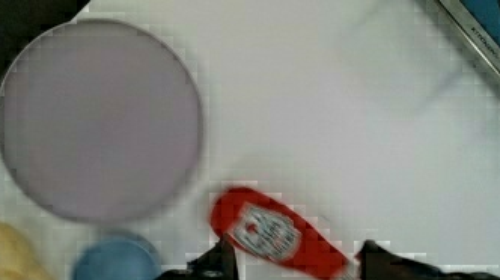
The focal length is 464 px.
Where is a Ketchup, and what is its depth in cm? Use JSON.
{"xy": [279, 241], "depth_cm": 56.1}
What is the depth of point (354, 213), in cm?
58.8
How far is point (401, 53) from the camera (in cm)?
59.6
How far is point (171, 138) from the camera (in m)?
0.574
